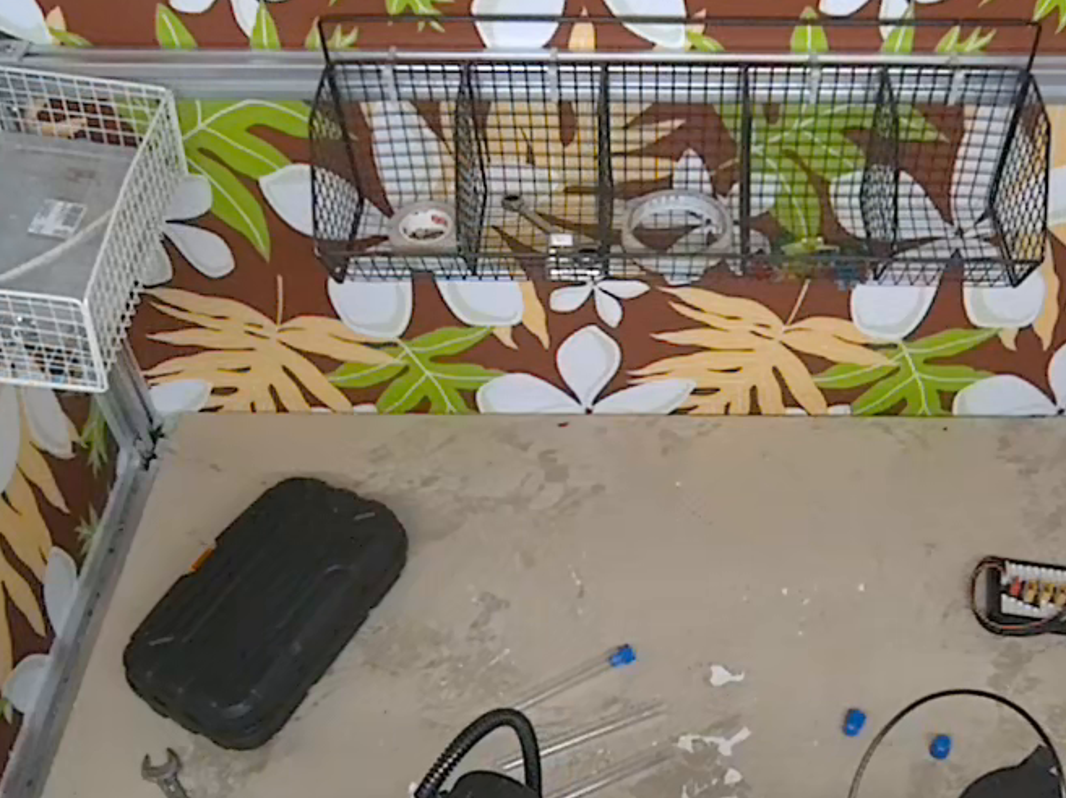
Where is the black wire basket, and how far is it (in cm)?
(795, 153), 100.4 cm
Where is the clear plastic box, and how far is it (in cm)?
(33, 213), 87.5 cm
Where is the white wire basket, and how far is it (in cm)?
(10, 227), 87.3 cm
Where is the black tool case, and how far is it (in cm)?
(268, 612), 100.5 cm
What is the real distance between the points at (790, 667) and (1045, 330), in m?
0.44
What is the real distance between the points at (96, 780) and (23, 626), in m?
0.17
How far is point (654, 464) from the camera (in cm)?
120.4
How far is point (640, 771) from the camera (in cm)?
98.0
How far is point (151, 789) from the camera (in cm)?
97.2
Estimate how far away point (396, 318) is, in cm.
117.1
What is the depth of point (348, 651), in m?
1.05
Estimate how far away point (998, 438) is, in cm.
122.9
